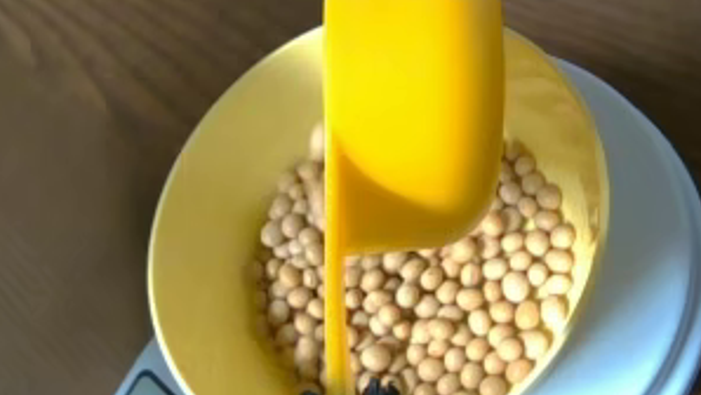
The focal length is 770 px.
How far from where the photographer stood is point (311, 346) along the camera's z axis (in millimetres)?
212

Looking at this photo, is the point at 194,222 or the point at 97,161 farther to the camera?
the point at 97,161

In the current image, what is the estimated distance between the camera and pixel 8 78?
412mm

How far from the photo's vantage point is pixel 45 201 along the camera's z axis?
1.173 ft

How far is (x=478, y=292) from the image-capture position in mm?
205

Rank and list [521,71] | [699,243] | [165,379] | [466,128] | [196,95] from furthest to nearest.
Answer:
[196,95] > [165,379] > [699,243] > [521,71] > [466,128]

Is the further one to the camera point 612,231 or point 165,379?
point 165,379

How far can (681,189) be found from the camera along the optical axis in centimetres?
20.7

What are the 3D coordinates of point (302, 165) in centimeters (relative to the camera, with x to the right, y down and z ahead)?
(-1.5, -1.0, 23.3)

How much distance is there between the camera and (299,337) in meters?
0.213

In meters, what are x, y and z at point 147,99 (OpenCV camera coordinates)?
(-0.096, -0.046, 0.358)

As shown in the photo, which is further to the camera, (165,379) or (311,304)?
(165,379)

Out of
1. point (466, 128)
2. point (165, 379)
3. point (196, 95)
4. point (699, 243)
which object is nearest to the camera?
point (466, 128)

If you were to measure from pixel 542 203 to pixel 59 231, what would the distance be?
23.1 cm

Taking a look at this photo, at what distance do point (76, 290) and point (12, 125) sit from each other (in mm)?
118

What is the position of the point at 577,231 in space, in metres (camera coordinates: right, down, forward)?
(0.058, 0.009, 0.199)

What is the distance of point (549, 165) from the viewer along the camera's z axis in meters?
0.205

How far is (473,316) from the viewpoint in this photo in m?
0.202

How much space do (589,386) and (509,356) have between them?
0.069ft

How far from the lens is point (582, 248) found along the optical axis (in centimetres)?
19.4

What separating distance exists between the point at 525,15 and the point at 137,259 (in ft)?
0.608

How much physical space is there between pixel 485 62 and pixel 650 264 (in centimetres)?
10.5
